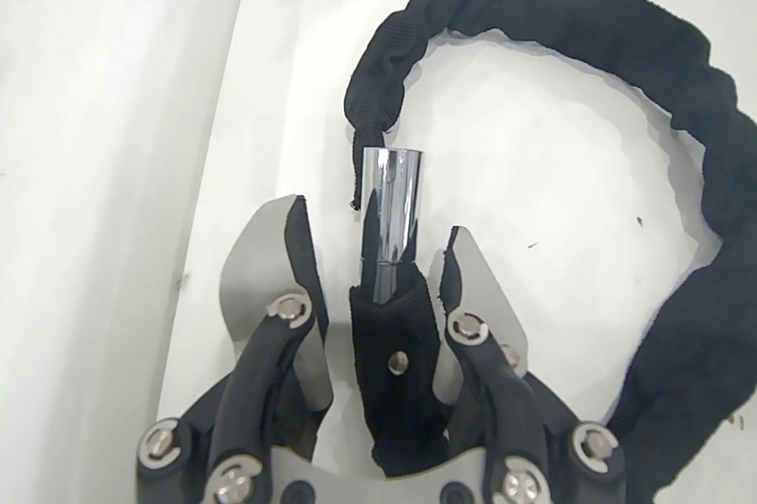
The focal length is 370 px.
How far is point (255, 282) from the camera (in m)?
0.096
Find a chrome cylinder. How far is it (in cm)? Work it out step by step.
Position in the image: (392, 173)
Edge pixels: (385, 302), (393, 148)
Size in pixels = √((393 − 385)² + (302 − 148)²) = 154 px
Real size ≈ 4.7 cm
Distance from the camera = focal length × real size / size in pixels = 370 × 4.7 / 154 = 11.3 cm
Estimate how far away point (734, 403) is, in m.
0.098
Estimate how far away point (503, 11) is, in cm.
16.3
